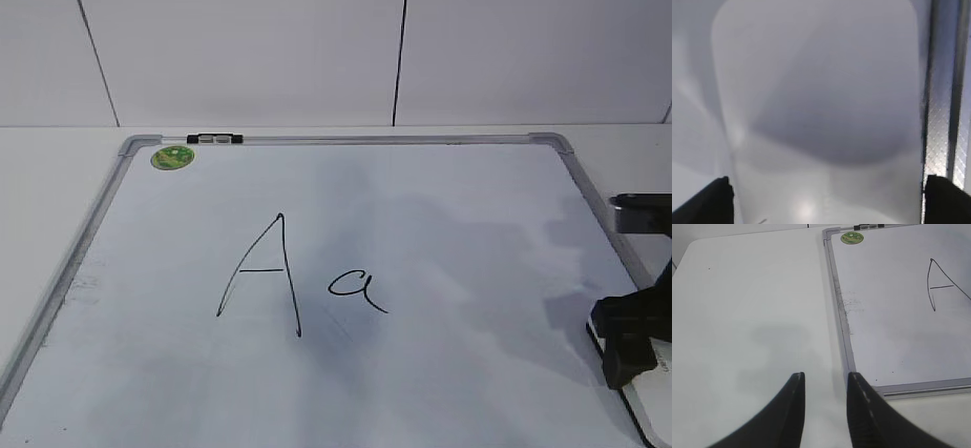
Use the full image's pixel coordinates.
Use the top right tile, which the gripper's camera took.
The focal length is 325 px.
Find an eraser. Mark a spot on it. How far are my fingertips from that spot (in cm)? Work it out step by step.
Where the fingertips would meet: pixel (827, 196), depth ≈ 12.1 cm
Eraser: pixel (817, 108), depth ≈ 13.6 cm
Forward = object depth - fingertip depth = 13.6 - 12.1 = 1.5 cm
Right of the fingertips ≈ -0.5 cm
Down from the fingertips ≈ -3.4 cm
Total distance = √(forward² + right² + down²) = √(1.5² + (-0.5)² + (-3.4)²) = 3.7 cm
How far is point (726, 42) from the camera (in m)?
0.129
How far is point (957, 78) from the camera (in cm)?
13.6
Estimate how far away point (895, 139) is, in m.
0.144
